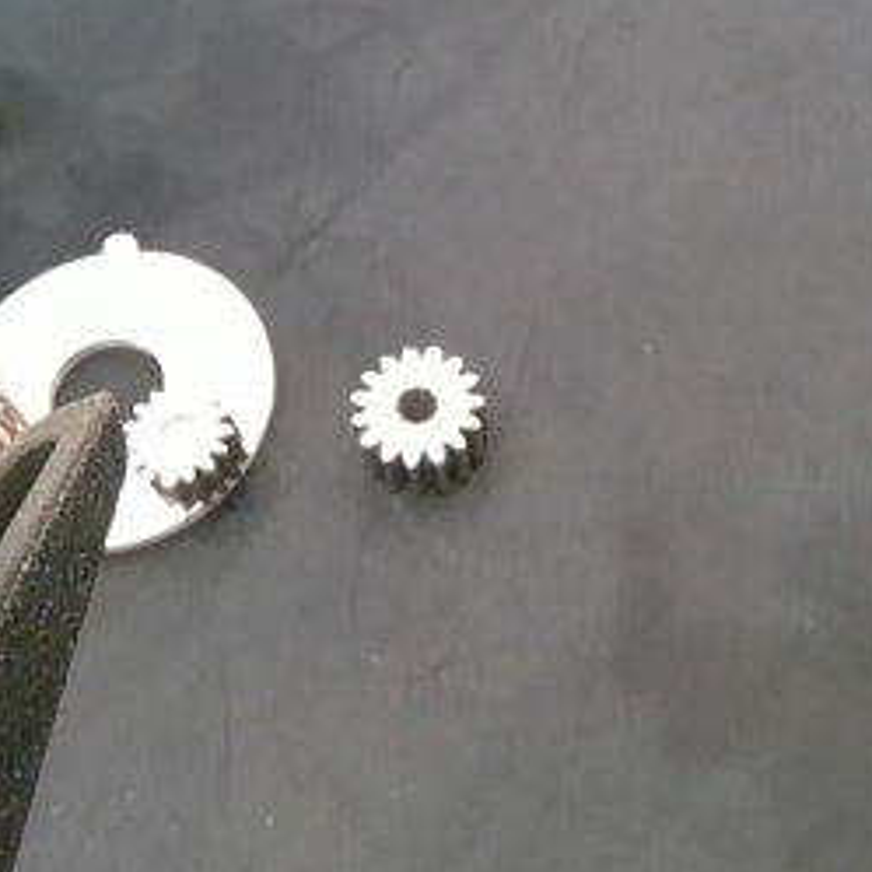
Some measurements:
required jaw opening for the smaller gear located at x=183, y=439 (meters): 0.050
